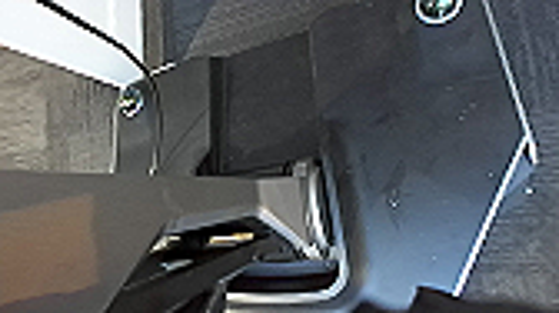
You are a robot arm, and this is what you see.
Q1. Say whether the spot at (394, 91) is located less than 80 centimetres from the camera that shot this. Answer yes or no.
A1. yes

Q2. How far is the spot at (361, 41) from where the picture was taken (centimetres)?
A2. around 42.4 centimetres

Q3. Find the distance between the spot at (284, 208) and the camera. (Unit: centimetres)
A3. around 27.9 centimetres

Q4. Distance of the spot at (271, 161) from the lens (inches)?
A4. around 18.3 inches

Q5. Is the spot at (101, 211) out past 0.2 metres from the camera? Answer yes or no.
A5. no

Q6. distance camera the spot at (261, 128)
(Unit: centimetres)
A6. around 49.0 centimetres

